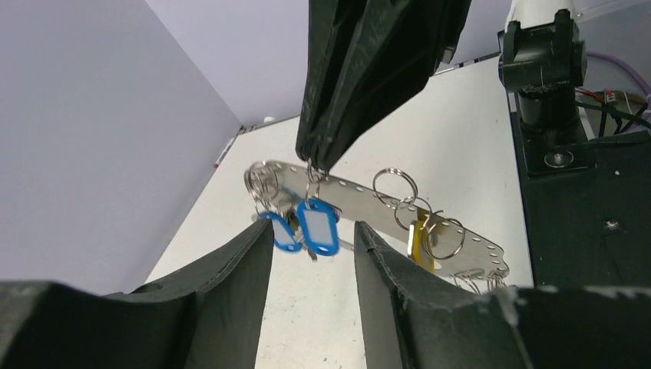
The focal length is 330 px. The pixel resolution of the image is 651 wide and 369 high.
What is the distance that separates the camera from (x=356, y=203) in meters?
0.175

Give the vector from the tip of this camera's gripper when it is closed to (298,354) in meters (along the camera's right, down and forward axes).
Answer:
(-0.027, 0.190, 0.264)

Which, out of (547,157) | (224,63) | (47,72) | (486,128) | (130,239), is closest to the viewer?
(547,157)

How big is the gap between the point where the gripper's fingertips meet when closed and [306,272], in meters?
0.367

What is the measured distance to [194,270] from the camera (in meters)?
0.088

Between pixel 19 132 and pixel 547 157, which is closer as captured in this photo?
pixel 547 157

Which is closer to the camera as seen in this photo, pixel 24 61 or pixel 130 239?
pixel 24 61

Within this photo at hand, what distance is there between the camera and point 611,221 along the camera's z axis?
340 mm

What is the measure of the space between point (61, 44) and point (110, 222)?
0.366 meters

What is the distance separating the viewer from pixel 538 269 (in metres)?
0.345

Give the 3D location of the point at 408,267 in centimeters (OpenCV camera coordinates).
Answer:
(2.3, 2.2, 9.1)

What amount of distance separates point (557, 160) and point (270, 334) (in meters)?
0.435

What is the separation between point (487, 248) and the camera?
17.2cm

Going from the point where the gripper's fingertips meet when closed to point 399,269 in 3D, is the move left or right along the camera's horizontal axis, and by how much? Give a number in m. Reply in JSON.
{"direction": "right", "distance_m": 0.025}

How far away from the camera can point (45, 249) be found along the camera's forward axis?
592mm

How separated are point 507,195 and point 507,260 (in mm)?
96

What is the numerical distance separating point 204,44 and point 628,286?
956 millimetres

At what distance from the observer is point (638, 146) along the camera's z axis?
380 millimetres

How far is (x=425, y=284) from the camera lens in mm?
78

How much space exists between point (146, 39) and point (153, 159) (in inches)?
11.79

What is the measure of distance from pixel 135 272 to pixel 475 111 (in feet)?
2.503

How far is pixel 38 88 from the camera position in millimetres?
608

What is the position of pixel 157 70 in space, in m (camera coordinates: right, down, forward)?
(-0.418, -0.298, 0.831)

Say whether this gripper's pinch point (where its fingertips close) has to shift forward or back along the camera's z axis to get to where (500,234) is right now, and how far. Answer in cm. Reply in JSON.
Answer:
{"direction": "forward", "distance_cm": 24.2}

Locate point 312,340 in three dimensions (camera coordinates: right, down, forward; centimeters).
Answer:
(-1.4, 19.1, 41.7)

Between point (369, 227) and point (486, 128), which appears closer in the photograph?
point (369, 227)

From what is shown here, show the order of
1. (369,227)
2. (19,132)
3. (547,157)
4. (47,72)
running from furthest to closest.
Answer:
(47,72) > (19,132) > (547,157) > (369,227)
